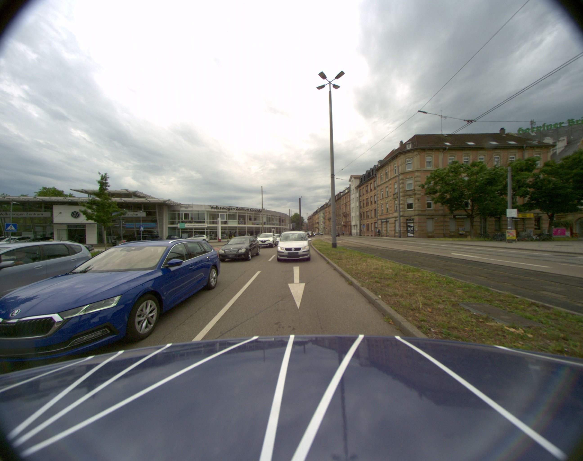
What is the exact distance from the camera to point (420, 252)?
46.3ft

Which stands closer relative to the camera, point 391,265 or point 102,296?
point 102,296

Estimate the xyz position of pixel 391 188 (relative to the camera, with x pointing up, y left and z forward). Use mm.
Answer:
(8794, -19517, 40289)

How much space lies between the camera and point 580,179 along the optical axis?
2519 centimetres

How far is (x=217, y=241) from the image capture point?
41101 mm

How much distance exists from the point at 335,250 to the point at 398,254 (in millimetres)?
4135

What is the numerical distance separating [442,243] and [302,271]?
71.9 feet

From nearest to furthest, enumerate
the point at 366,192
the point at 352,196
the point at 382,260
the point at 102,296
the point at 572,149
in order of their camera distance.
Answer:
1. the point at 102,296
2. the point at 382,260
3. the point at 572,149
4. the point at 366,192
5. the point at 352,196

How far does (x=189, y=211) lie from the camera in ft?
131

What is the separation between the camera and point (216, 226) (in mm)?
41026

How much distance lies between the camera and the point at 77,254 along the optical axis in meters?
6.85

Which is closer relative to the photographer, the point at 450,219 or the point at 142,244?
the point at 142,244

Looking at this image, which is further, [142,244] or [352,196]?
[352,196]

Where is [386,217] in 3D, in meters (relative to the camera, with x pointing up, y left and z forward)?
(3.17, -19.53, 42.83)

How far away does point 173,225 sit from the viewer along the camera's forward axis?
38.2 metres

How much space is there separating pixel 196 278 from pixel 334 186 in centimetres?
1444

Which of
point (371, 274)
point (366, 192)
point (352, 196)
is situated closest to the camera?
point (371, 274)

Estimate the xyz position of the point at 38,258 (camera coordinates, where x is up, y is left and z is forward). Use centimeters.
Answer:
(-72, 717, 577)

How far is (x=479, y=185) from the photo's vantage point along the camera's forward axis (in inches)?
1000

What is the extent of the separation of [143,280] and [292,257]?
7155 mm

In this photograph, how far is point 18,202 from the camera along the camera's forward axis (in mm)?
30329

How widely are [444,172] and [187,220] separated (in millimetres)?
42796

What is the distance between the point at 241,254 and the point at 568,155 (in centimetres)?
4354
